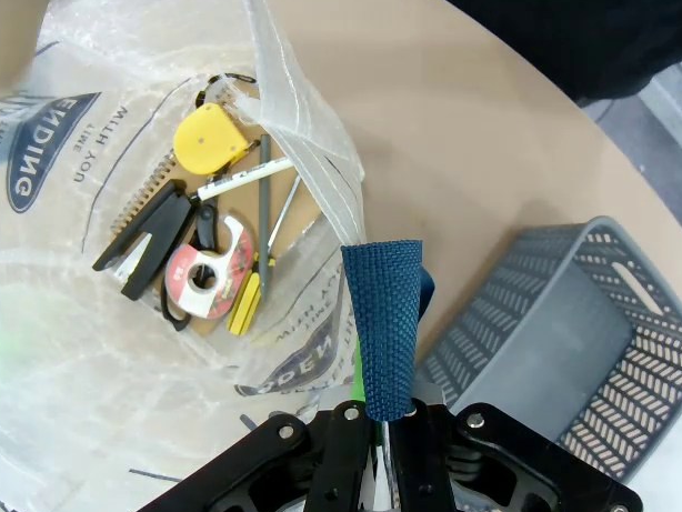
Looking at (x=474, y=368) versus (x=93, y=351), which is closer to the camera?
(x=474, y=368)

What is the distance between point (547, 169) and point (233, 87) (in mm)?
322

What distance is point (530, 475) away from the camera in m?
0.076

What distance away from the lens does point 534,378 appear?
0.385 m

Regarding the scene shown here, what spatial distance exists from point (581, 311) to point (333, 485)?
1.308 feet

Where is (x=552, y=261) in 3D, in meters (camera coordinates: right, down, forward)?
(0.153, 0.003, 0.263)

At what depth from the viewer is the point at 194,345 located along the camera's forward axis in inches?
15.00

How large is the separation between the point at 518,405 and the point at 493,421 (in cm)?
35.2

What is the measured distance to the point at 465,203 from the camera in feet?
1.218

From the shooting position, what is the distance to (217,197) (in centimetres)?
33.5

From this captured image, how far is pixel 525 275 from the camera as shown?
292 millimetres

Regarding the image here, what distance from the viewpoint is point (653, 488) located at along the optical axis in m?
0.408

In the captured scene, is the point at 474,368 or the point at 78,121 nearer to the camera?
the point at 474,368

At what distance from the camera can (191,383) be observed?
384 millimetres

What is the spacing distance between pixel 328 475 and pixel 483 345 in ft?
0.746

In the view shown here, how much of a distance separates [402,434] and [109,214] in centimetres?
38.4

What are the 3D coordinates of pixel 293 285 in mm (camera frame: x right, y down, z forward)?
(-44, 28, 374)

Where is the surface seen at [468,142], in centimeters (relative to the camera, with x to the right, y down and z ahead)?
(12.3, -11.0, 36.5)

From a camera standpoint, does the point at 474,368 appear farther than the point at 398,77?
No

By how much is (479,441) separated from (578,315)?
1.196 feet

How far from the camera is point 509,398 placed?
38.7 centimetres
